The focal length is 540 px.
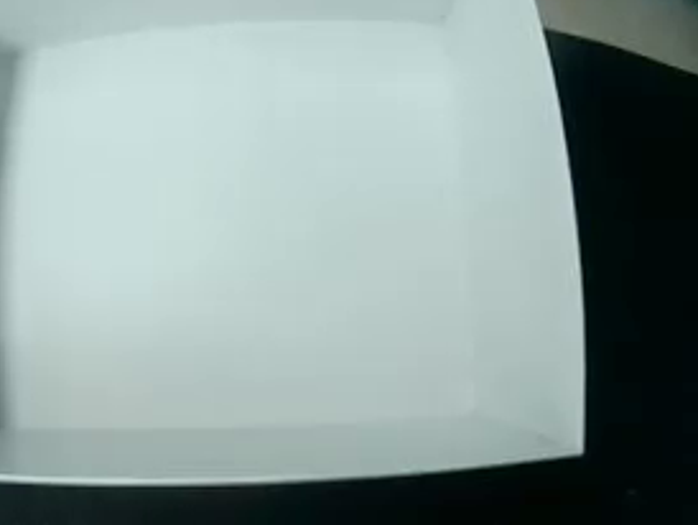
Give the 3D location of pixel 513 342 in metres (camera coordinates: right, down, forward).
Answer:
(0.091, 0.042, 0.285)

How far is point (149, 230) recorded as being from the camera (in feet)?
1.11

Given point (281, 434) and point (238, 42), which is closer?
point (281, 434)

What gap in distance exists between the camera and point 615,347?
366mm

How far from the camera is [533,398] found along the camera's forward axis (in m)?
0.26

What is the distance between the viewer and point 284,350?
336 millimetres

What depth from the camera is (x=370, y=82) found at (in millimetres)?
371

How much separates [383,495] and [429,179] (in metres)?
0.21

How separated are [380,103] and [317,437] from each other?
228 mm

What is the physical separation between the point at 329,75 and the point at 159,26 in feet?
0.43

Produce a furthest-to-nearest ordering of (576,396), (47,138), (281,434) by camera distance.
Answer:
(47,138) → (281,434) → (576,396)

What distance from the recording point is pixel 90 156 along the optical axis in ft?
1.12

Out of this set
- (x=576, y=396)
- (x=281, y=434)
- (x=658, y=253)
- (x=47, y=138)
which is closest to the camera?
(x=576, y=396)

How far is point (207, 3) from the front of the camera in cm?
34.1

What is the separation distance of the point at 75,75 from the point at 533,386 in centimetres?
36.9

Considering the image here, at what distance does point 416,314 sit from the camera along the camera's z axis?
0.35m

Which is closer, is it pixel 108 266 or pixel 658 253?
pixel 108 266

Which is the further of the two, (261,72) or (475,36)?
(261,72)

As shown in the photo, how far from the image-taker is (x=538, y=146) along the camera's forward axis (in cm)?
24.9

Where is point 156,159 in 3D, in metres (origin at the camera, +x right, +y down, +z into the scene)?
(-0.127, -0.073, 0.345)

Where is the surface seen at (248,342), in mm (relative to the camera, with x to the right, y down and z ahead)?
(-63, 50, 334)

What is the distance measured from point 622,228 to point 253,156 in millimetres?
279

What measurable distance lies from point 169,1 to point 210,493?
337 mm
